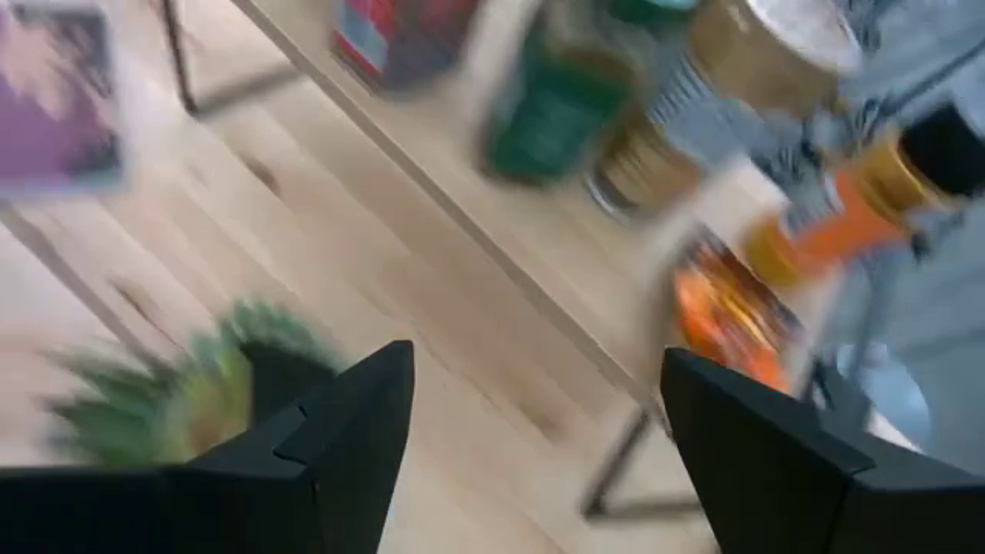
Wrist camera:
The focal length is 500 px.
Sweeping left in the camera image, does the gripper travel away from or toward the lid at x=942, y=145?
Answer: away from
Turning the camera which way, left or right, would fail to move the orange bottle at x=914, y=176 toward the centre of the frame?
Answer: left
Which direction of camera yaw, right or left, would take the orange bottle at x=914, y=176 farther from the middle of the image?
Answer: left
After a horizontal flip of this photo, the gripper would be on which side of the lid: right or left?
Answer: right
